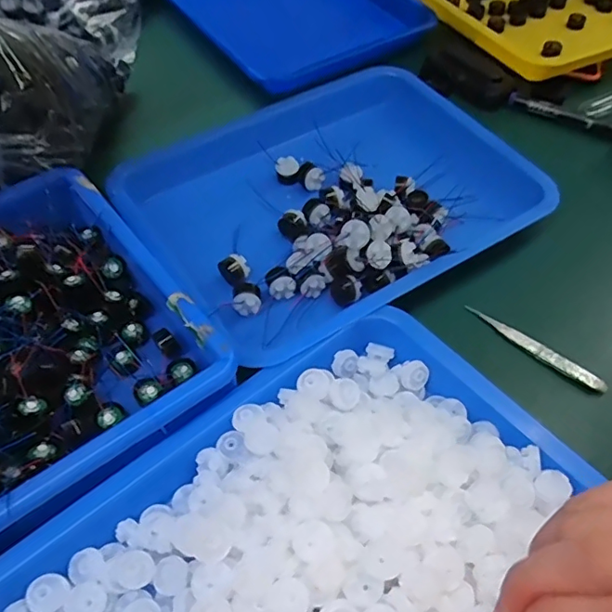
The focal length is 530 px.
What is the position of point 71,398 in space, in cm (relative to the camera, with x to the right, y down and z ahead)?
(-15.2, 6.3, 36.0)

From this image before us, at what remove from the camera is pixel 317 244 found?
426 mm

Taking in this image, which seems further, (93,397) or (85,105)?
(85,105)

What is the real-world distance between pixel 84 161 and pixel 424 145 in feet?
1.007

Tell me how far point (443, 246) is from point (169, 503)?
28.3 cm

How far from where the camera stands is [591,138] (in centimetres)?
53.7

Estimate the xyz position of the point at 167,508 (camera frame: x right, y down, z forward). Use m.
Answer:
(-0.085, 0.125, 0.324)

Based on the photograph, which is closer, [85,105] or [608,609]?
[608,609]

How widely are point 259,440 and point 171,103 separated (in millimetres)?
437

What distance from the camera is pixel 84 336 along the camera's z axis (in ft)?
1.296

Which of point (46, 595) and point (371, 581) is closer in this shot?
point (371, 581)

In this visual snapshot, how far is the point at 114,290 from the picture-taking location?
0.416 metres

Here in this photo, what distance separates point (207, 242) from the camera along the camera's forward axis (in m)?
0.469

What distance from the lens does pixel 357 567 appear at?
9.96 inches

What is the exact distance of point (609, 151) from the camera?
1.724 ft

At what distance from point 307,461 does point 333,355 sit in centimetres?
10.7

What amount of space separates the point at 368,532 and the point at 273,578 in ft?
0.177

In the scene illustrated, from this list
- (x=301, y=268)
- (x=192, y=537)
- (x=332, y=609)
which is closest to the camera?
(x=332, y=609)

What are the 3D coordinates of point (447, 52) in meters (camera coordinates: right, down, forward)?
(0.157, -0.273, 0.602)

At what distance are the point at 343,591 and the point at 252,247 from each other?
0.295m

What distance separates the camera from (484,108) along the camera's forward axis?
573mm

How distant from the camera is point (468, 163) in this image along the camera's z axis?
500 millimetres

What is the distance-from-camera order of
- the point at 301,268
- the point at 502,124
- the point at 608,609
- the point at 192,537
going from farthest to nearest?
the point at 502,124
the point at 301,268
the point at 192,537
the point at 608,609
